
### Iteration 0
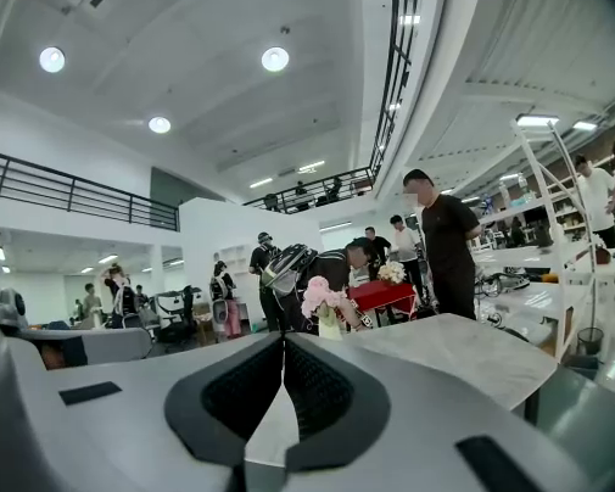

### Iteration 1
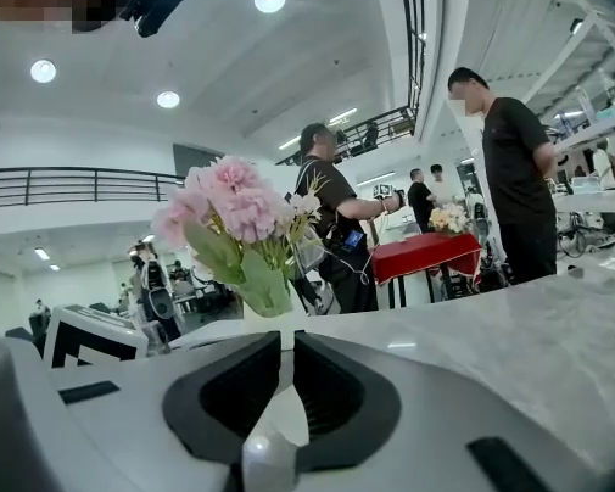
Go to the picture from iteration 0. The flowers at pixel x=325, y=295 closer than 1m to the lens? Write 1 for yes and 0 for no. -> 1
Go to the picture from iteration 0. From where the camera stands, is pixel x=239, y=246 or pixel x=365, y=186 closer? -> pixel x=239, y=246
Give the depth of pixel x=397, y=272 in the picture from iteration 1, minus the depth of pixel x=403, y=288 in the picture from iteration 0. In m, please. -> -0.50
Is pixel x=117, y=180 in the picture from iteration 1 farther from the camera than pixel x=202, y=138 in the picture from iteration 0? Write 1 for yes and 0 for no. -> 0
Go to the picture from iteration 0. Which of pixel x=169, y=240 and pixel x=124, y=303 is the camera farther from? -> pixel x=169, y=240
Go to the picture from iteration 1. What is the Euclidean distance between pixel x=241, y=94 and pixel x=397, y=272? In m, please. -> 6.90
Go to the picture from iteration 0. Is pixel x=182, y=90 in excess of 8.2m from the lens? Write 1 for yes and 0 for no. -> 0
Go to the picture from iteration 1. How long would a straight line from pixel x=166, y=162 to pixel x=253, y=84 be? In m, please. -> 3.73
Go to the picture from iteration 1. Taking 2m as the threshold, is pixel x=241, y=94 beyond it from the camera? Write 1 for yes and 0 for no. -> 1
